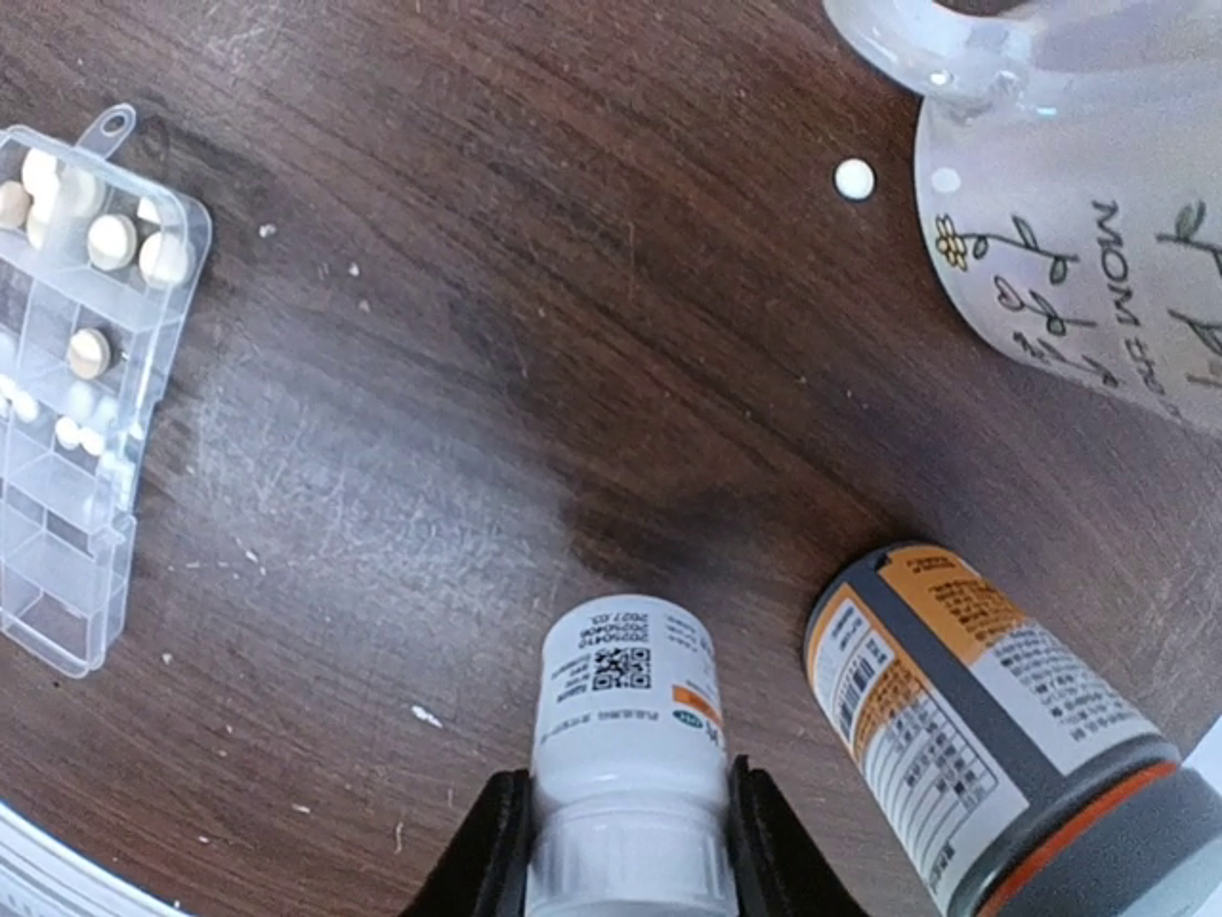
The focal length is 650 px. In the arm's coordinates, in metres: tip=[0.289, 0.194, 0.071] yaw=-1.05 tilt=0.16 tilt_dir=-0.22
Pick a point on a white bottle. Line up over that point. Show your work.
White bottle: pixel (631, 736)
Where the gripper would land: (600, 608)
Error right in the image ≈ 0.000 m
Error up in the image ≈ 0.016 m, ignoring height (the point only appears below the landing spot because of the viewpoint)
Image right, in the arm's axes = (cos(yaw), sin(yaw)) = (cos(-1.05), sin(-1.05)) = (0.498, -0.867)
Image up, in the arm's axes = (-sin(yaw), cos(yaw)) = (0.867, 0.498)
Move = error right * image right + error up * image up = 0.000 * (0.498, -0.867) + 0.016 * (0.867, 0.498) = (0.014, 0.008) m
New position = tip + move = (0.289, 0.194) + (0.014, 0.008) = (0.303, 0.202) m
Length of the move = sqrt(0.014^2 + 0.008^2) = 0.016 m
Lined up to begin with (within 0.02 m)? 0.016 < 0.02, so yes
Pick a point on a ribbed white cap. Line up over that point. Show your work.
Ribbed white cap: pixel (638, 864)
Where the gripper would land: (600, 608)
Error right in the image ≈ -0.001 m
Error up in the image ≈ 0.010 m, ignoring height (the point only appears below the landing spot because of the viewpoint)
Image right, in the arm's axes = (cos(yaw), sin(yaw)) = (cos(-1.05), sin(-1.05)) = (0.498, -0.867)
Image up, in the arm's axes = (-sin(yaw), cos(yaw)) = (0.867, 0.498)
Move = error right * image right + error up * image up = -0.001 * (0.498, -0.867) + 0.010 * (0.867, 0.498) = (0.008, 0.006) m
New position = tip + move = (0.289, 0.194) + (0.008, 0.006) = (0.297, 0.200) m
Length of the move = sqrt(0.008^2 + 0.006^2) = 0.010 m
Lined up to begin with (within 0.02 m)? 0.010 < 0.02, so yes
